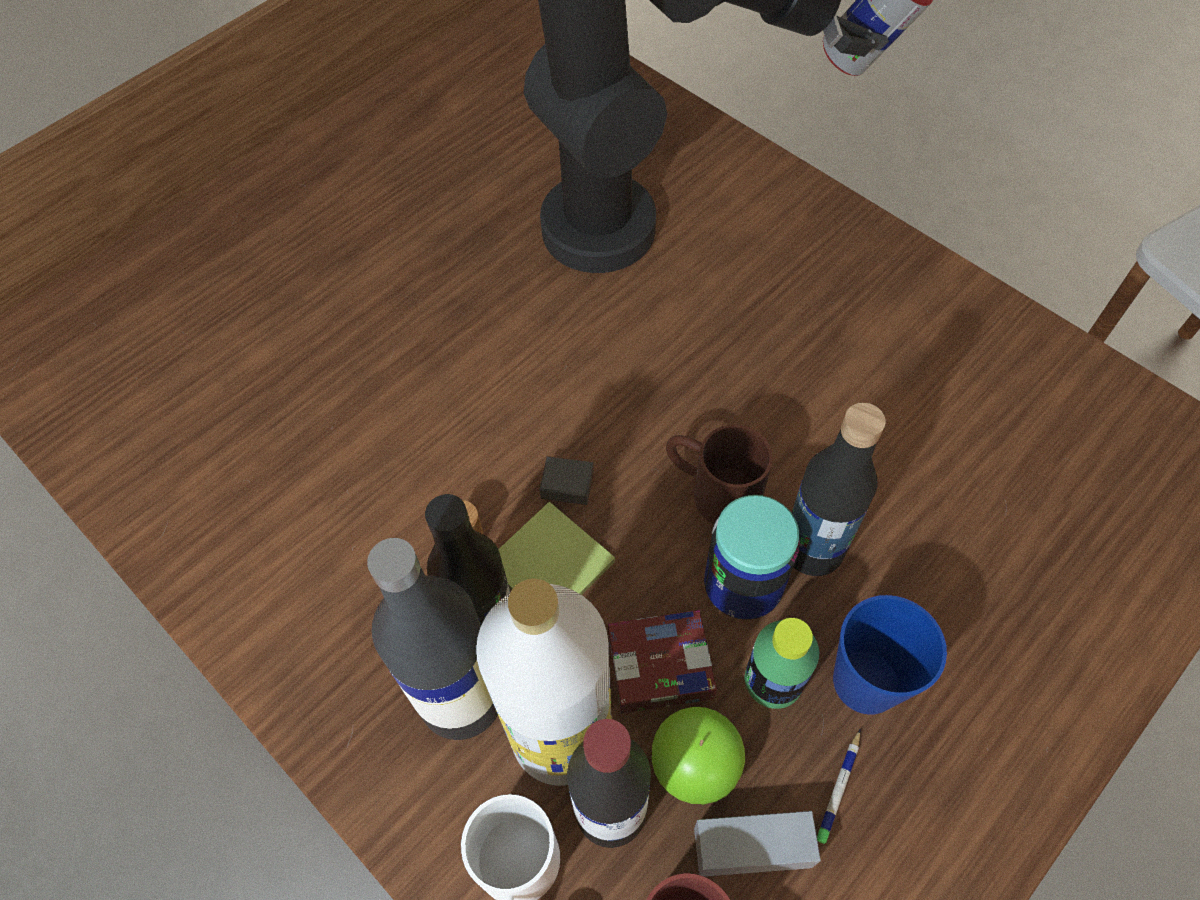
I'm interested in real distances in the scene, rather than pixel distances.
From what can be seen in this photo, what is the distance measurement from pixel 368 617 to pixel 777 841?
412 mm

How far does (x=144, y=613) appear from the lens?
1612 mm

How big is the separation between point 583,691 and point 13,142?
220.5 centimetres

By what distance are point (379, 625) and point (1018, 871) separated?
0.549m

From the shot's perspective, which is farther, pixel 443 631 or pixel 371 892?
pixel 371 892

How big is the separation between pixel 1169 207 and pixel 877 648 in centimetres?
163.1

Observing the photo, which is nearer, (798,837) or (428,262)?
(798,837)

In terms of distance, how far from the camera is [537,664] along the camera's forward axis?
604mm

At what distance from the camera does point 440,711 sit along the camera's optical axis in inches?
30.25

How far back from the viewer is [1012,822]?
80.4 cm

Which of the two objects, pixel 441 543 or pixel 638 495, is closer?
pixel 441 543

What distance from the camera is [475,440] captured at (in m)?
1.001

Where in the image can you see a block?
[566, 480]

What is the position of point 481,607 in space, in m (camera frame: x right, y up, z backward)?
(-0.096, -0.128, -0.789)

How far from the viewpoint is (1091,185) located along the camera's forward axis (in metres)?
2.053

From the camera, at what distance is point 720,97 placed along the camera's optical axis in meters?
2.214

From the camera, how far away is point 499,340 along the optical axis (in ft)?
3.494

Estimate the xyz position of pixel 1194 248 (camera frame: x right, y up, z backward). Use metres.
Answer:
(0.835, 0.283, -1.365)
